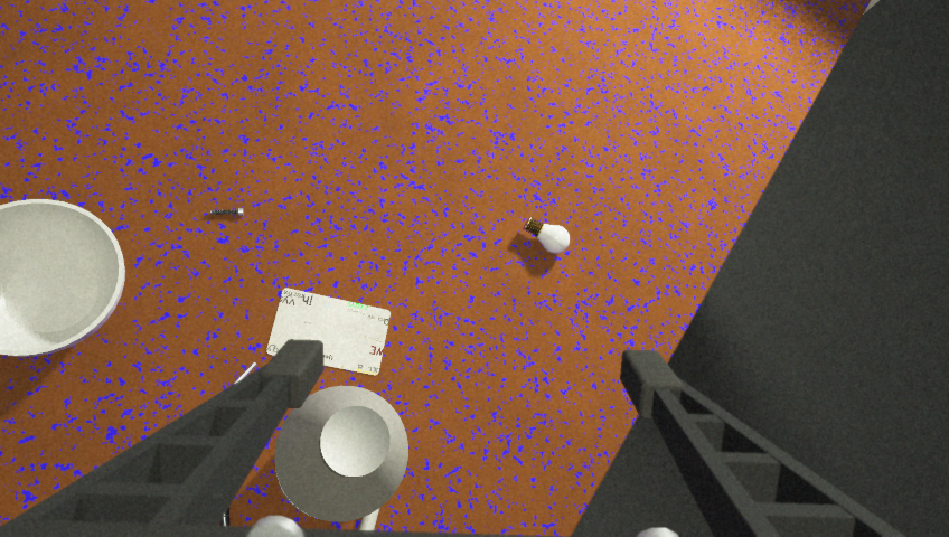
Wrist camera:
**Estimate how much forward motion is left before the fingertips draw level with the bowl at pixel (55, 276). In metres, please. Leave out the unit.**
0.321

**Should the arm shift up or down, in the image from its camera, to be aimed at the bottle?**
down

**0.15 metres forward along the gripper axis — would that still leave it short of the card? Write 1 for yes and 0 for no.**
1

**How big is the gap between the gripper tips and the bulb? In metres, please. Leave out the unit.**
0.439

